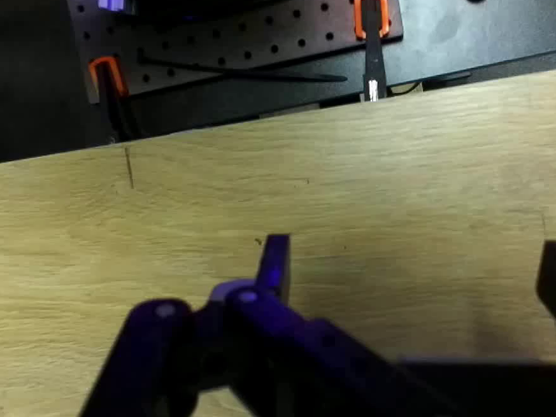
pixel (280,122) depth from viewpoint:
276 millimeters.
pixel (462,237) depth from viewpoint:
256 millimeters.
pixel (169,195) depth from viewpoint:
297 millimeters.
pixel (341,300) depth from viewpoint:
276 millimeters.
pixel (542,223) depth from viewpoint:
244 millimeters.
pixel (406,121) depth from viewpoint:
257 millimeters.
